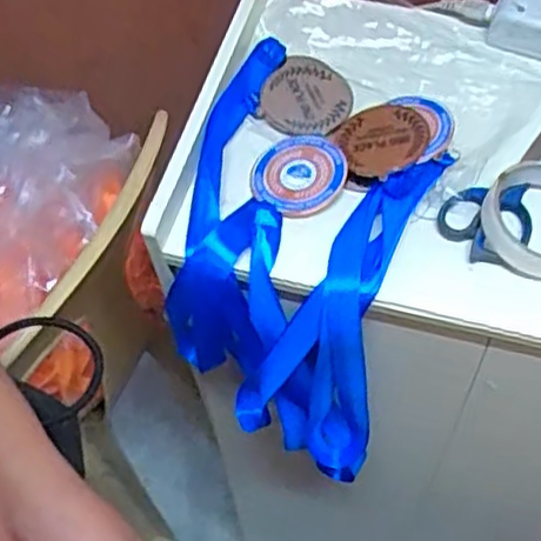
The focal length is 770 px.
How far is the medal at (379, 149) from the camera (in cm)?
60.1
